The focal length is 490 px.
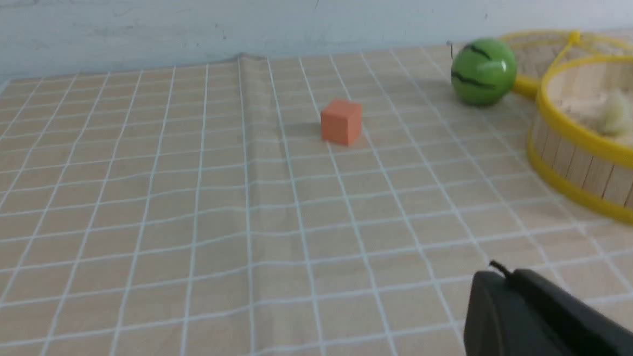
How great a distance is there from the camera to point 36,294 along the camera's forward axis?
1.264ft

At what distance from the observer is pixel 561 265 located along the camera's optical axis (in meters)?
0.39

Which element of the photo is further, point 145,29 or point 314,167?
point 145,29

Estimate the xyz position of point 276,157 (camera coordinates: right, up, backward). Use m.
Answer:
(-0.044, 0.022, -0.537)

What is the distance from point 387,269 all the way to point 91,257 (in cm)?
25.0

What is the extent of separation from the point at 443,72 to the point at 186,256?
463 millimetres

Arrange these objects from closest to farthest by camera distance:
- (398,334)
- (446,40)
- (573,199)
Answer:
(398,334) < (573,199) < (446,40)

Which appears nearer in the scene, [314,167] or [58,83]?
[314,167]

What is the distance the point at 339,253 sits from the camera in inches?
16.19

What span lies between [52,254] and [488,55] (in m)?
0.50

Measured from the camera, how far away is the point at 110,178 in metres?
0.52

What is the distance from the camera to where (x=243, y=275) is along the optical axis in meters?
0.39

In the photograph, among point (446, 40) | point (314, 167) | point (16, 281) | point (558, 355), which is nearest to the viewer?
point (558, 355)

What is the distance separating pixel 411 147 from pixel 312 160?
0.366ft

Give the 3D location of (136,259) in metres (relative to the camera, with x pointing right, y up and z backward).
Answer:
(-0.152, -0.069, -0.414)

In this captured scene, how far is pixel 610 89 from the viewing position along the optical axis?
0.57 metres

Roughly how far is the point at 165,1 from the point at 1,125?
0.908 feet

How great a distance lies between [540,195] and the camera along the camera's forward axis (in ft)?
1.53

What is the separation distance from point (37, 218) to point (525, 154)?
0.49 meters

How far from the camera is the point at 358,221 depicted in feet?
1.46

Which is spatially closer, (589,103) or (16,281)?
(16,281)

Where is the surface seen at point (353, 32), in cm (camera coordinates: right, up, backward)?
(5.8, 22.9, -77.6)

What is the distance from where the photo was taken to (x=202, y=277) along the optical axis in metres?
0.40
